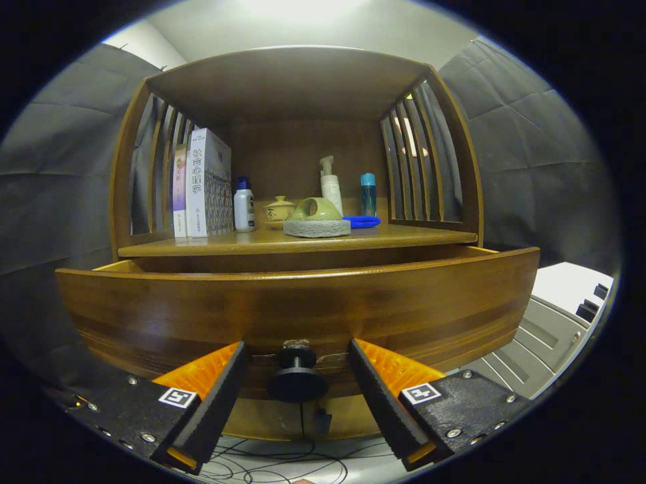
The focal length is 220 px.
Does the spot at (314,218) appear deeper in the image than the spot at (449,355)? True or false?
True

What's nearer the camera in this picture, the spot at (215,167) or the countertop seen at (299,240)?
The countertop seen at (299,240)

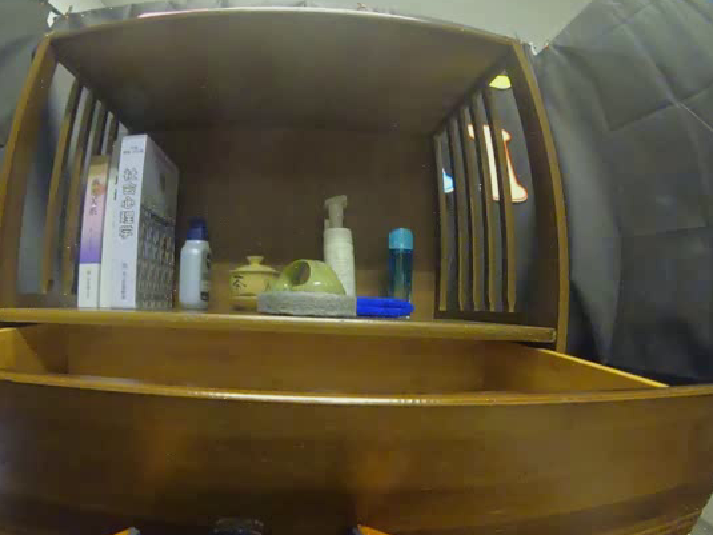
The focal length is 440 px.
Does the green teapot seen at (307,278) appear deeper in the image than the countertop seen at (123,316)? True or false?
True

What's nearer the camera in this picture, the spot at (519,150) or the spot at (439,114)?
The spot at (439,114)

